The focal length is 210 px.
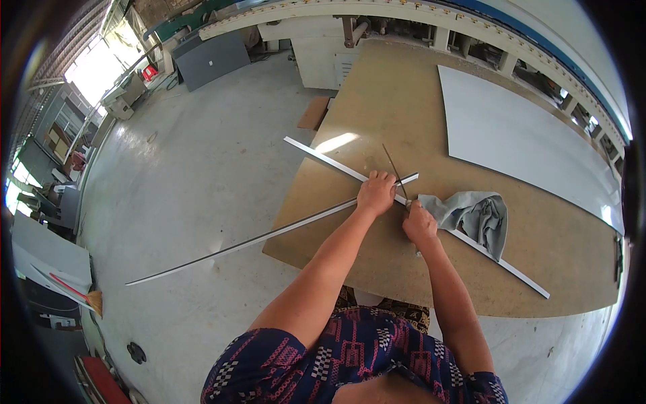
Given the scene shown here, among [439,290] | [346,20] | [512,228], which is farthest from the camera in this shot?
[346,20]

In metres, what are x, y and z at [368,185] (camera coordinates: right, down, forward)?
(0.108, -0.016, 0.497)

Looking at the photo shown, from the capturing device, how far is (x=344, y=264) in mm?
330

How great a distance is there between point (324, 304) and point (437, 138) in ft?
1.969

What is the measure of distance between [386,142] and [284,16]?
0.889 m

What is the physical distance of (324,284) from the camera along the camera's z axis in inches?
10.82

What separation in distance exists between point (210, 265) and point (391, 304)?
111.3 centimetres

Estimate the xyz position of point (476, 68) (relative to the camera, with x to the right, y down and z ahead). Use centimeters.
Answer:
(89.1, -72.3, 80.0)

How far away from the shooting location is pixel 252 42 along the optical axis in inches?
97.28

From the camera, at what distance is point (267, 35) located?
115.4 cm

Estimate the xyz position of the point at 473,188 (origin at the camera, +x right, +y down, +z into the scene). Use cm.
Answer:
(44.5, -1.0, 50.3)

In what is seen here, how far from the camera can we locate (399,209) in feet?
1.642

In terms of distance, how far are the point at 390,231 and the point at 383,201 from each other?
0.271ft

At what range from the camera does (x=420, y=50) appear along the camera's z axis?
88.2 centimetres

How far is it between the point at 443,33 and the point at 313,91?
1.267 m

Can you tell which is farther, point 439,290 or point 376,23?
point 376,23

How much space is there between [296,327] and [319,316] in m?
0.044

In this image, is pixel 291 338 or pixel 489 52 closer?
pixel 291 338

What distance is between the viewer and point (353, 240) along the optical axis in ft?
1.215

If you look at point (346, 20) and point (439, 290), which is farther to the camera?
point (346, 20)

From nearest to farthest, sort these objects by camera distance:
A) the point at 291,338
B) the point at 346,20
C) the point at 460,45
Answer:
the point at 291,338 → the point at 346,20 → the point at 460,45

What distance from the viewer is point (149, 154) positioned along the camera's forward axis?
196.7 centimetres

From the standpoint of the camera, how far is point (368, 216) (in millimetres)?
447
